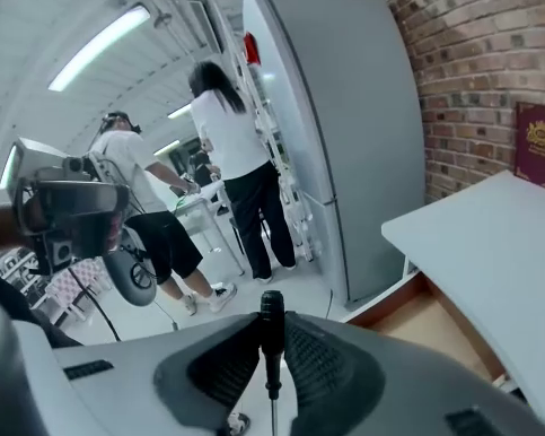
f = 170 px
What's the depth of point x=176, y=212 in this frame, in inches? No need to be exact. ~45 inches
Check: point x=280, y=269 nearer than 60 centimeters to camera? no
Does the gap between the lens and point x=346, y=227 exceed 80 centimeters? no
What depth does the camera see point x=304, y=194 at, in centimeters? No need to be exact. ~86 centimeters
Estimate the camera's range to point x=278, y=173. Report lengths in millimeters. ~1105 millimeters
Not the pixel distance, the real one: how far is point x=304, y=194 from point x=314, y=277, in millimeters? ~656 millimeters
